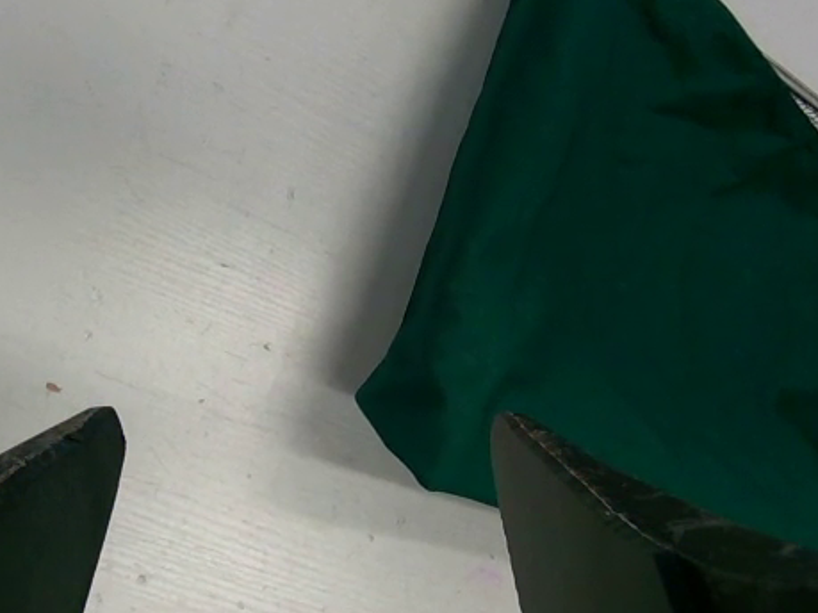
Tell me how much farther the gripper must advance to line up with the green cloth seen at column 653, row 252.
Options: 89.2 cm | 10.3 cm | 21.2 cm | 43.5 cm
21.2 cm
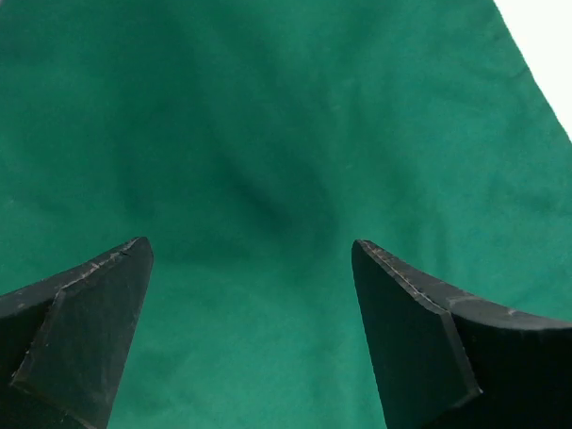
Tell me how much farther the gripper must advance to line up with the green cloth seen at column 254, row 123.
Options: 4.9 cm | 3.2 cm
4.9 cm
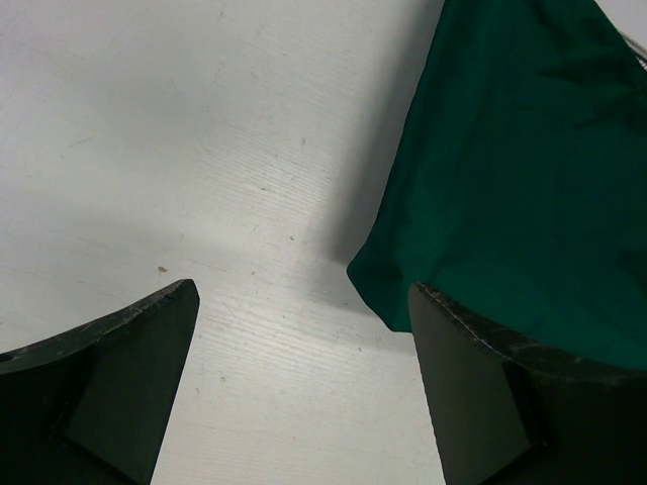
Tell me how much farther the gripper must advance to line up with the green cloth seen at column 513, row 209.
Options: 16.2 cm | 7.5 cm
16.2 cm
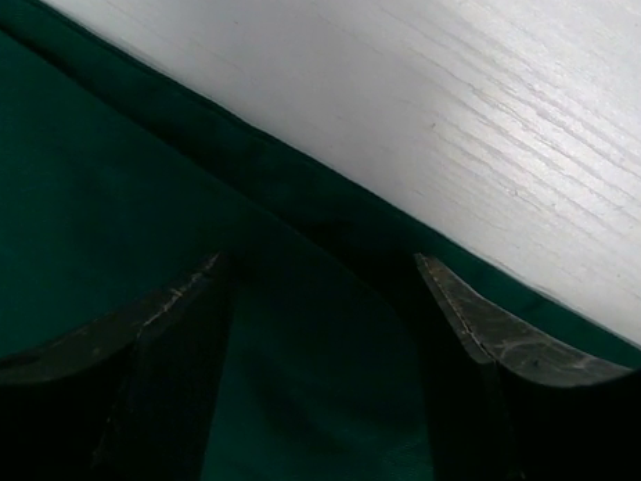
Tell me how much farther the gripper must advance to line up with the green cloth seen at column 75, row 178. Answer in cm.
1.9 cm
